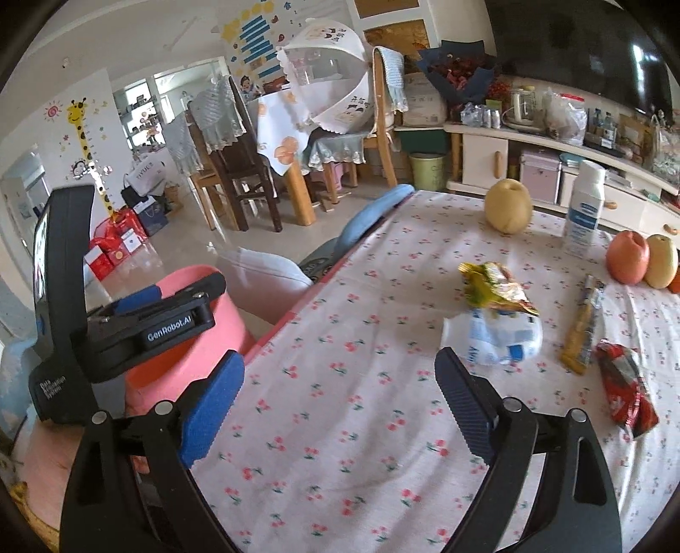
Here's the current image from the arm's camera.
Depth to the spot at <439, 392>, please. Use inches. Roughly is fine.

8

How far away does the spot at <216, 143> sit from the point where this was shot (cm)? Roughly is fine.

113

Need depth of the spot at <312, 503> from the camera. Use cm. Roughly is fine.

14

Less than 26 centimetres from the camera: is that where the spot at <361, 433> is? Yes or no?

Yes.

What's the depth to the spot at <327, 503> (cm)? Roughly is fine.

14

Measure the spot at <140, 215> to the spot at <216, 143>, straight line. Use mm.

1910

